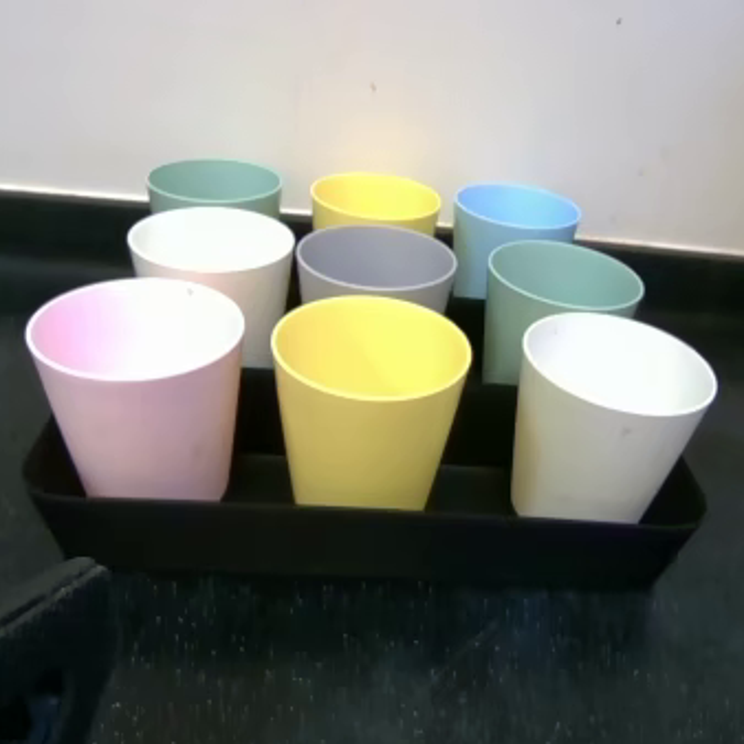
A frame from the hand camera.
If the robot exchanged the positions of the yellow cup located at (370, 351) and the white cup located at (615, 377), would the yellow cup located at (370, 351) appear on the left or right of the white cup located at (615, 377)? right
If the photo is flipped horizontally, on which side of the white cup located at (615, 377) would the yellow cup located at (370, 351) appear: left or right? right
